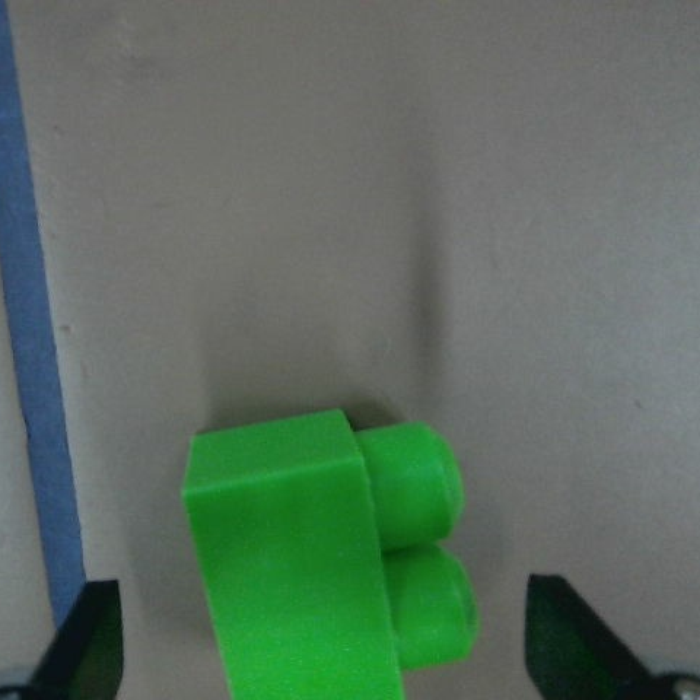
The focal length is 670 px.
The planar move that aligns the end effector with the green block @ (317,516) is 0.00 m to the left and 0.03 m up.
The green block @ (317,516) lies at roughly 0.14 m from the camera.
